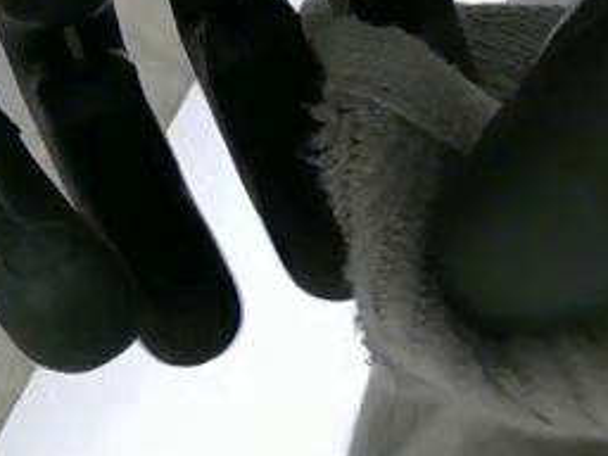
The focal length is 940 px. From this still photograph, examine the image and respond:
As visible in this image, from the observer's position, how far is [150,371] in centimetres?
48.9

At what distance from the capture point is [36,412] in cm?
59.5

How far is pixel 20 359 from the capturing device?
63.8 centimetres

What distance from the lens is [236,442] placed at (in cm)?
38.3

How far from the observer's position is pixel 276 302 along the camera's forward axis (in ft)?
1.386
